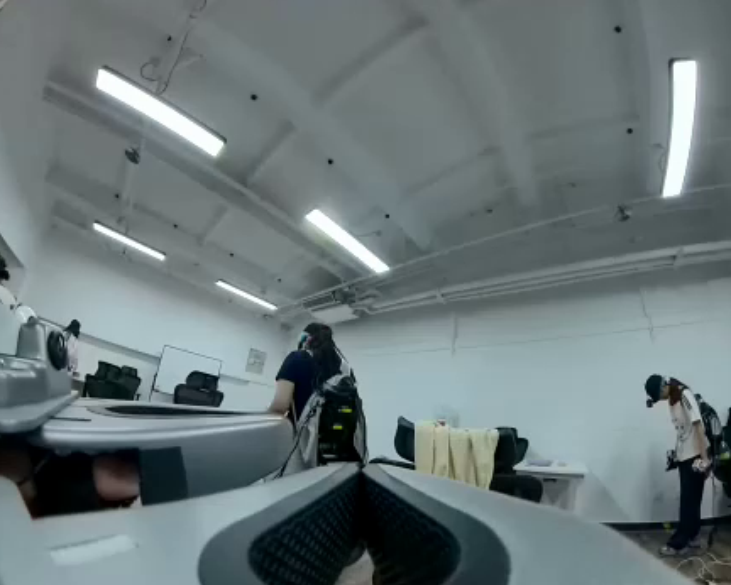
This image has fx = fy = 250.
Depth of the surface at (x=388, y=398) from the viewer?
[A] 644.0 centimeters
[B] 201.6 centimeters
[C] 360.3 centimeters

[C] 360.3 centimeters

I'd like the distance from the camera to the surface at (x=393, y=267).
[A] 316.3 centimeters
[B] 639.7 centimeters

[A] 316.3 centimeters

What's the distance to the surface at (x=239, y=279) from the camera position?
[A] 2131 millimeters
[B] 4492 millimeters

[B] 4492 millimeters

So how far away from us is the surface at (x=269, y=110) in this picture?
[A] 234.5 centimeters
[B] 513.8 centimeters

[A] 234.5 centimeters

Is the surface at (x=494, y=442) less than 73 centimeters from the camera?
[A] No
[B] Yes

[B] Yes

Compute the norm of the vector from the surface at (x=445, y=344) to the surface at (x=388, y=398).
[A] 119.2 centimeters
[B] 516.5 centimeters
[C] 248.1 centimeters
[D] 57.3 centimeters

[A] 119.2 centimeters

